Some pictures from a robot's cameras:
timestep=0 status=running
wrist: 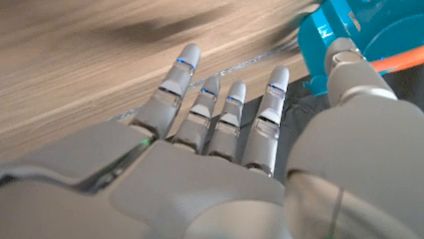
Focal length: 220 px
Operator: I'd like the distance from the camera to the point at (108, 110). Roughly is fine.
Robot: Around 31 cm
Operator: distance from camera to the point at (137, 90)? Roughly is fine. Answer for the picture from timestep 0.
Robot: Around 29 cm
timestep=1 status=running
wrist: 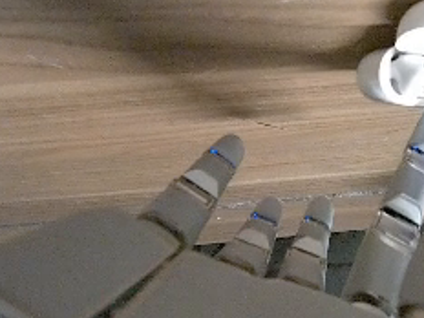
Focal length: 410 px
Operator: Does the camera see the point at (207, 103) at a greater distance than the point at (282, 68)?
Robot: Yes
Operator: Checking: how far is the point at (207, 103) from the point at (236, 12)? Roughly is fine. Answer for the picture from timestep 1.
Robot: Around 7 cm
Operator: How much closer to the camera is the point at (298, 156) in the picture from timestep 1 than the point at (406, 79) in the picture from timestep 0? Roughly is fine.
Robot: 36 cm
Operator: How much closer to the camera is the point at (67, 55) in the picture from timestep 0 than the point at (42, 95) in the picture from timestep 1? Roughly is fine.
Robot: 3 cm
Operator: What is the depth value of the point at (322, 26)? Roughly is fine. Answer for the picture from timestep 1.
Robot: Around 16 cm
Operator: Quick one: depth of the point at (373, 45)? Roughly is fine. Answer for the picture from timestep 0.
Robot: Around 22 cm
